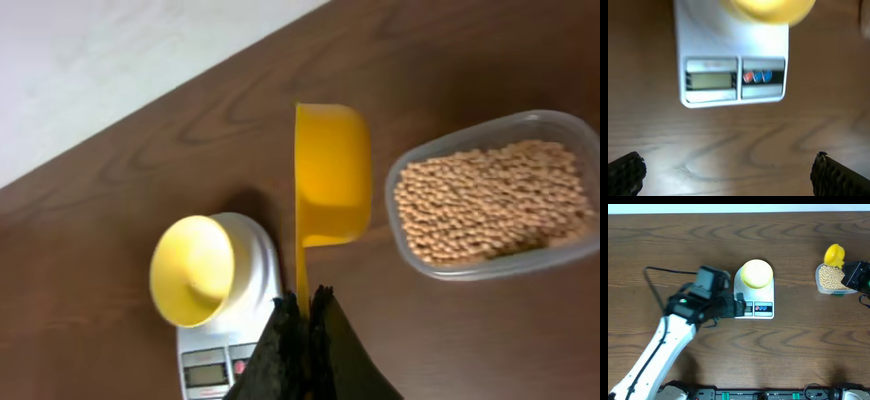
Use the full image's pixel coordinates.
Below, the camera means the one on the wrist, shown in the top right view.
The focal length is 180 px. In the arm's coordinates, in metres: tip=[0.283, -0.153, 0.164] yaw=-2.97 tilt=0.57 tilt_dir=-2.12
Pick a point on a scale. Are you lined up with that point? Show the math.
Scale: pixel (717, 33)
Going straight down, the gripper lands at: (682, 121)
Gap right in the image: about 0.037 m
Gap up in the image: about 0.111 m
Image right, in the arm's axes = (cos(yaw), sin(yaw)) = (cos(-2.97), sin(-2.97)) = (-0.985, -0.171)
Image up, in the arm's axes = (-sin(yaw), cos(yaw)) = (0.171, -0.985)
Move = gap right * image right + gap up * image up = 0.037 * (-0.985, -0.171) + 0.111 * (0.171, -0.985) = (-0.017, -0.116) m
New position = tip + move = (0.283, -0.153) + (-0.017, -0.116) = (0.266, -0.269) m
Distance to move = sqrt((-0.017)^2 + (-0.116)^2) = 0.117 m
Lined up (within 0.02 m)? 0.117 >= 0.02, so no
